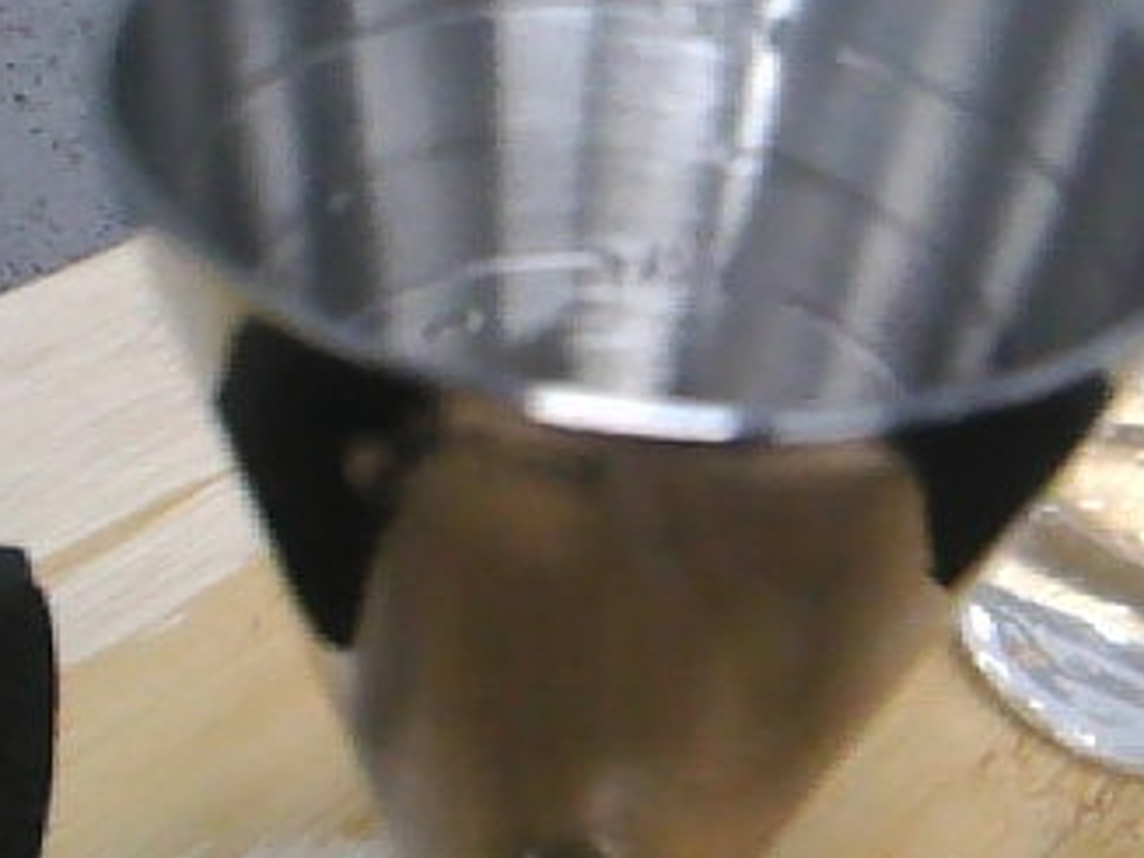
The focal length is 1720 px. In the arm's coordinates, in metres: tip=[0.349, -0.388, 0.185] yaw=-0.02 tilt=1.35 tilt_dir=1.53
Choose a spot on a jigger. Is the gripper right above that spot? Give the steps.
Jigger: pixel (666, 232)
Spot straight below the gripper: (636, 679)
Offset right in the image ≈ -0.003 m
Offset up in the image ≈ 0.003 m
Image right, in the arm's axes = (cos(yaw), sin(yaw)) = (cos(-0.02), sin(-0.02)) = (1.000, -0.020)
Image up, in the arm's axes = (-sin(yaw), cos(yaw)) = (0.020, 1.000)
Move = offset right × image right + offset up × image up = -0.003 × (1.000, -0.020) + 0.003 × (0.020, 1.000) = (-0.003, 0.003) m
Target = tip + move = (0.349, -0.388) + (-0.003, 0.003) = (0.346, -0.385) m
Distance to move = √((-0.003)² + 0.003²) = 0.004 m
Lined up (within 0.02 m)? 0.004 < 0.02, so yes
